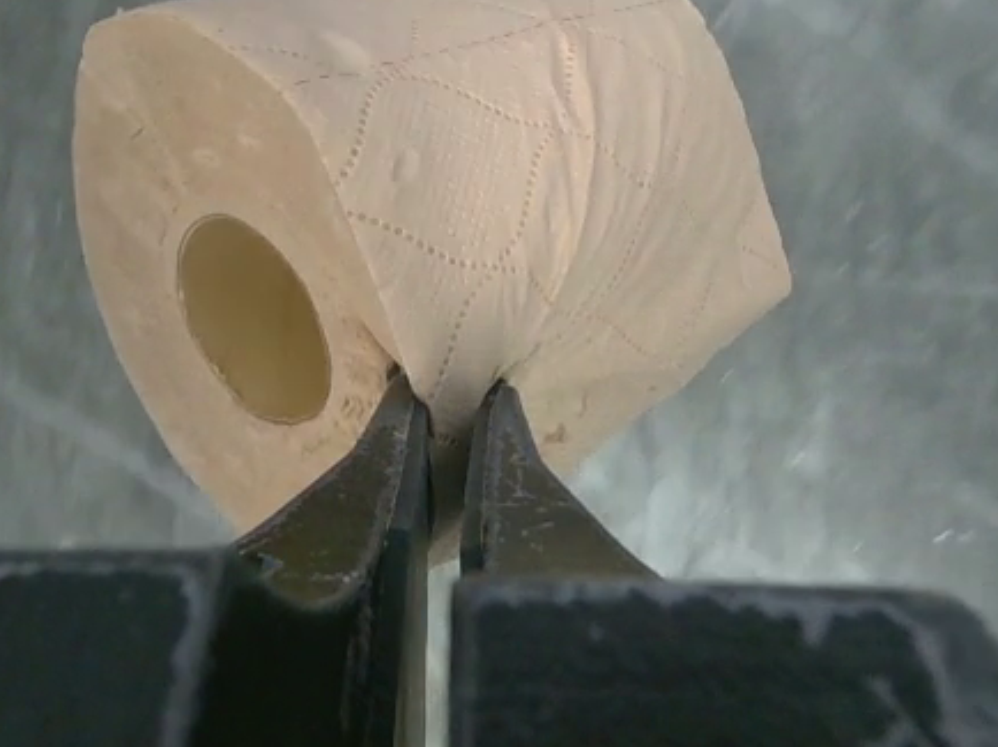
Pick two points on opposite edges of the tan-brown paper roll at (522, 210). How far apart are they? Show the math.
Physical size ≈ 14.3 cm
Opposite edges: (94, 284), (760, 169)
Size in the image = √((760 − 94)² + (284 − 169)²) = 676 px
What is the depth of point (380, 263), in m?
0.127
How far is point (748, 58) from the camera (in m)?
0.274
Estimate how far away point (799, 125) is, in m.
0.273
